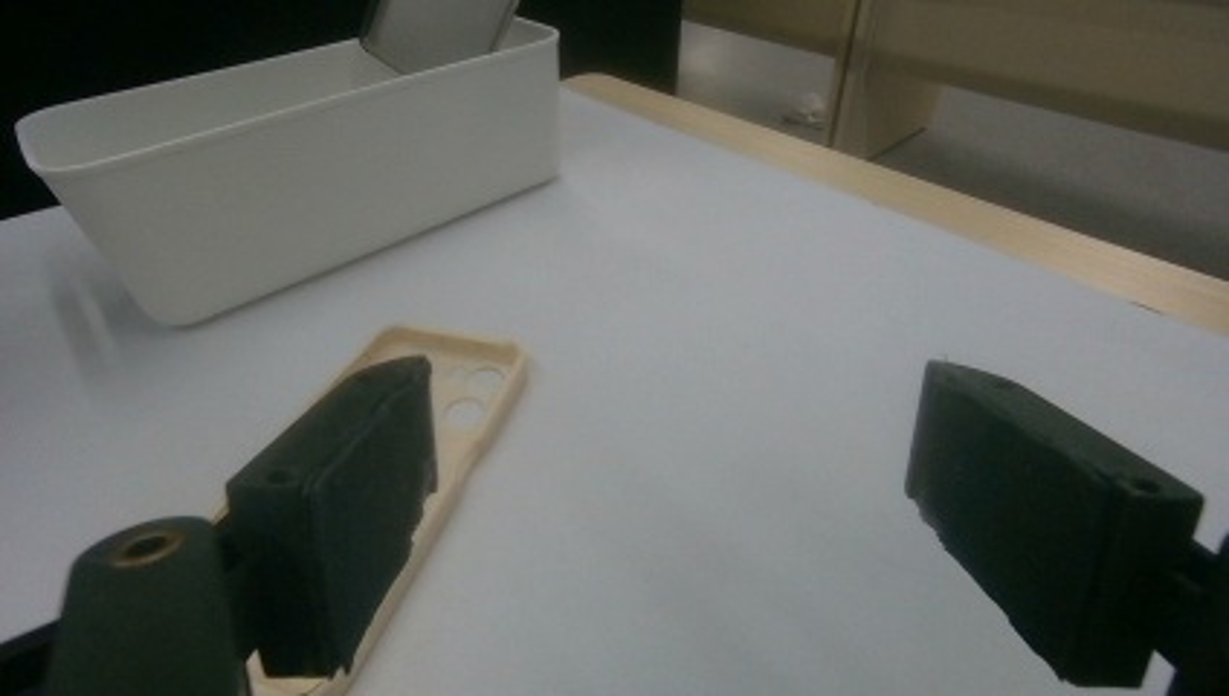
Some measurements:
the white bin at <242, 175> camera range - 0.303 m
